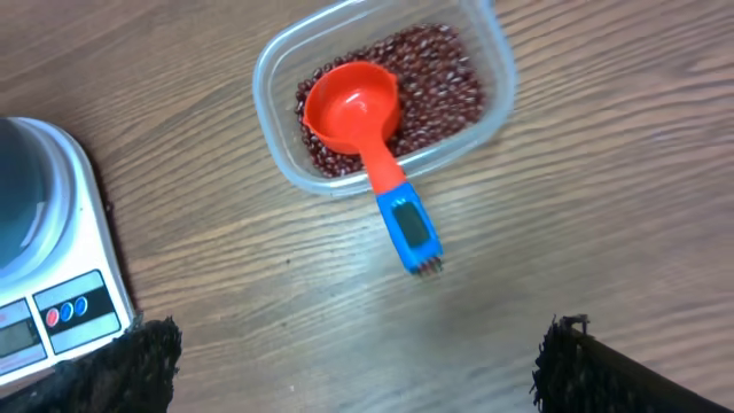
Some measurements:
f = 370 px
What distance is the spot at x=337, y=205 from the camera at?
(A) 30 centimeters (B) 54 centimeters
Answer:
(A) 30 centimeters
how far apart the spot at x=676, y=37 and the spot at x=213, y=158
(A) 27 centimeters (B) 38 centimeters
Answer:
(B) 38 centimeters
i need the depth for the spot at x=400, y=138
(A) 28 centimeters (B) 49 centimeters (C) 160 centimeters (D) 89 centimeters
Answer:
(A) 28 centimeters
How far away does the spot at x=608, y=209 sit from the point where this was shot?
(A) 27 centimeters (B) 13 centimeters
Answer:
(A) 27 centimeters
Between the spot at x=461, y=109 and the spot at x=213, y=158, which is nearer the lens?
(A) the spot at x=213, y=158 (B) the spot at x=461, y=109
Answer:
(B) the spot at x=461, y=109
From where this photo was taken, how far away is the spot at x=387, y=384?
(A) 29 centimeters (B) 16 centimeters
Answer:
(A) 29 centimeters
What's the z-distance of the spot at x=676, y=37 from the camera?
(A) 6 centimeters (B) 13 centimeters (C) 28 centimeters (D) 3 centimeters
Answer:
(C) 28 centimeters
